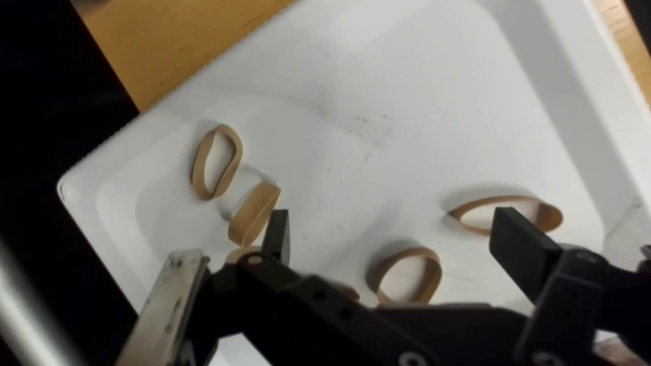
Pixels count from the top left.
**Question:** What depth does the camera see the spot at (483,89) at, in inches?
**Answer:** Approximately 8.4 in.

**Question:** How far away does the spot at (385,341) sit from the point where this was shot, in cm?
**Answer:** Maybe 7.4 cm.

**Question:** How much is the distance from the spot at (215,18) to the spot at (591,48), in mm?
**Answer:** I get 335 mm.

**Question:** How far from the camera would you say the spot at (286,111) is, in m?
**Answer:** Around 0.241 m.

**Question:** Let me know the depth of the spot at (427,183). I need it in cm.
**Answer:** It's roughly 23.3 cm from the lens.

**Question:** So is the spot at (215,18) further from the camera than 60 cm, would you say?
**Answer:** Nope.

